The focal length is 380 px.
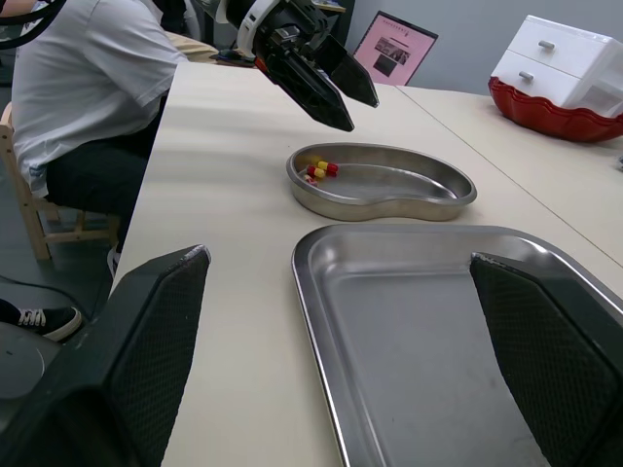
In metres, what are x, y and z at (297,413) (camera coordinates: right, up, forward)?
(-0.006, -0.079, 0.172)

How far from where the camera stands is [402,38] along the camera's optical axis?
1.140m

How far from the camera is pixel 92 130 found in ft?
2.978

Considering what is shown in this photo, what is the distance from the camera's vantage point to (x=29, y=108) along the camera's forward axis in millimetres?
885

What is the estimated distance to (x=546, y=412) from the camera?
0.231ft

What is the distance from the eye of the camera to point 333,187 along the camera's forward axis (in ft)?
1.154

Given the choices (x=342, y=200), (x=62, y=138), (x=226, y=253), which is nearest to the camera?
(x=226, y=253)

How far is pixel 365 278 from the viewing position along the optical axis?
25.7 cm

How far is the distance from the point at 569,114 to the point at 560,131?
3.2 centimetres

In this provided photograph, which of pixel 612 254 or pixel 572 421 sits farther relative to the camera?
pixel 612 254

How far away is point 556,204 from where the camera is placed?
41.4cm

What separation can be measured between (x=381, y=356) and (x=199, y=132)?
1.089 ft

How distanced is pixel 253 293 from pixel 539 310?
0.177m

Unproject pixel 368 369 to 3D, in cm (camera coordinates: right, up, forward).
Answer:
(3.0, -6.8, 19.7)

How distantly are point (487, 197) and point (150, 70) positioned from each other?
2.541 feet

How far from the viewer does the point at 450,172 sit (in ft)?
1.275

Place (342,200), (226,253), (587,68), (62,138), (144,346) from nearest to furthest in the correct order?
(144,346) < (226,253) < (342,200) < (587,68) < (62,138)

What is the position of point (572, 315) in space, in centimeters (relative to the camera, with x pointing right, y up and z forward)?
(4.6, -1.3, 6.6)

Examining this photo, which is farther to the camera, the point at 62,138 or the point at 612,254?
the point at 62,138

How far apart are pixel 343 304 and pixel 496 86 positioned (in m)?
0.610

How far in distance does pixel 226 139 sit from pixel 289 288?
9.70 inches

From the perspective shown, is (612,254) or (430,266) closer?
(430,266)

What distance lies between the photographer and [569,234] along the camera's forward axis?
0.361 m
